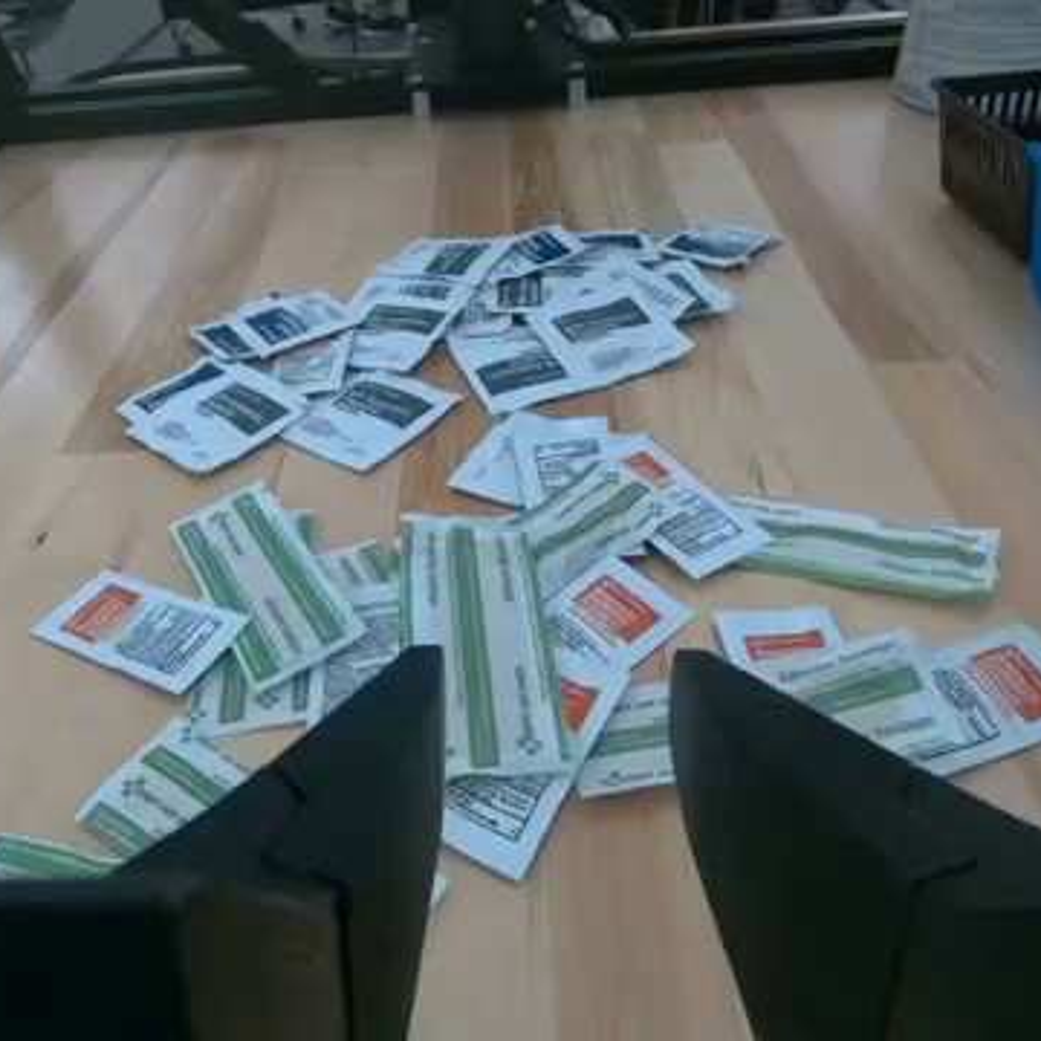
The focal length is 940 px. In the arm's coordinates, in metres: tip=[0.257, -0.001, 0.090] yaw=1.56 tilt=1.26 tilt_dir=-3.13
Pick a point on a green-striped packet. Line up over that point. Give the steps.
Green-striped packet: at (837, 547)
Where the gripper would land: below the picture
Error right in the picture ≈ 0.092 m
Error up in the picture ≈ 0.142 m
Picture right, in the arm's axes = (cos(yaw), sin(yaw)) = (cos(1.56), sin(1.56)) = (0.011, 1.000)
Picture up, in the arm's axes = (-sin(yaw), cos(yaw)) = (-1.000, 0.011)
Move = error right × picture right + error up × picture up = 0.092 × (0.011, 1.000) + 0.142 × (-1.000, 0.011) = (-0.141, 0.094) m
Target = tip + move = (0.257, -0.001) + (-0.141, 0.094) = (0.116, 0.093) m
Distance to move = √((-0.141)² + 0.094²) = 0.169 m
Lined up before the move (within 0.02 m)? 0.169 ≥ 0.02, so no
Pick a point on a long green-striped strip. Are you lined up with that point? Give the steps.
Long green-striped strip: at (290, 562)
Where the gripper would land: below the picture
Error right in the picture ≈ -0.074 m
Error up in the picture ≈ 0.147 m
Picture right, in the arm's axes = (cos(yaw), sin(yaw)) = (cos(1.56), sin(1.56)) = (0.011, 1.000)
Picture up, in the arm's axes = (-sin(yaw), cos(yaw)) = (-1.000, 0.011)
Move = error right × picture right + error up × picture up = -0.074 × (0.011, 1.000) + 0.147 × (-1.000, 0.011) = (-0.148, -0.072) m
Target = tip + move = (0.257, -0.001) + (-0.148, -0.072) = (0.109, -0.073) m
Distance to move = √((-0.148)² + (-0.072)²) = 0.165 m
Lined up (within 0.02 m)? 0.165 ≥ 0.02, so no
